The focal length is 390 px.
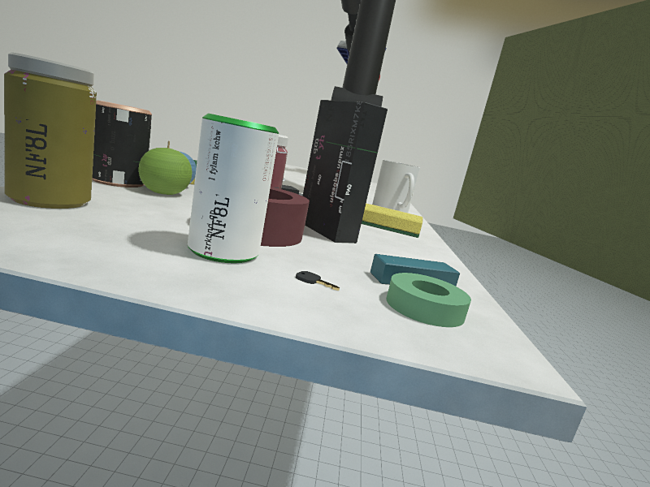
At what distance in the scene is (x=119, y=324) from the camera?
10.05 inches

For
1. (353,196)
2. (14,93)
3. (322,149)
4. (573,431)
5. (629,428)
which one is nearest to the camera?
(573,431)

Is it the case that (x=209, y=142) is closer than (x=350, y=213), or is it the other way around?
(x=209, y=142)

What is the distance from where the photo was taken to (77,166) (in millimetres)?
400

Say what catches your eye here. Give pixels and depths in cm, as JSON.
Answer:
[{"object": "key", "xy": [314, 279], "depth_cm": 34.3}, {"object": "jar", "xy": [48, 132], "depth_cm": 37.3}, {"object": "can", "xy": [231, 188], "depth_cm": 32.6}, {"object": "mug", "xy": [396, 186], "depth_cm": 79.3}]

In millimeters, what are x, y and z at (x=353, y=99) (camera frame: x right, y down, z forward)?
(57, -283, 774)

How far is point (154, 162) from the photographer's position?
529 millimetres

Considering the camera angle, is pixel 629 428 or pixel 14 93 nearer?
pixel 14 93

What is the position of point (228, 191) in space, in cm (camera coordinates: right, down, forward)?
(-8.0, -4.3, 32.7)

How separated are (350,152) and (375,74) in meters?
0.40

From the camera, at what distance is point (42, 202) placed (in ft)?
1.27

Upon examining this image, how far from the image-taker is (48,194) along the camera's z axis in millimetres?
388

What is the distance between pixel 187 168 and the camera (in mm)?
554

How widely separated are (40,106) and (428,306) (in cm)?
38.9

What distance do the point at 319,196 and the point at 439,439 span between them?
0.90 meters

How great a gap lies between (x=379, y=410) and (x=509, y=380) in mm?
1017

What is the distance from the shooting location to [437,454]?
104.5cm

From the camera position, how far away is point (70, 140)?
386 millimetres
